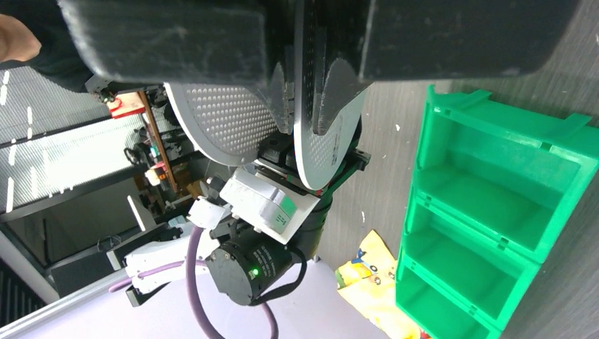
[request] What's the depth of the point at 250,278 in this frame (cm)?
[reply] 24.9
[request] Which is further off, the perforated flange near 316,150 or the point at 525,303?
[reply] point at 525,303
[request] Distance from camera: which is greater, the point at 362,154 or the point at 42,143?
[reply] point at 42,143
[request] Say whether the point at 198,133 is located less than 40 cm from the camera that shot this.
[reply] Yes.
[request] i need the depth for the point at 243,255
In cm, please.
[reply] 25.7
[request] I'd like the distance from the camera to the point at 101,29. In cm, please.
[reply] 3.0
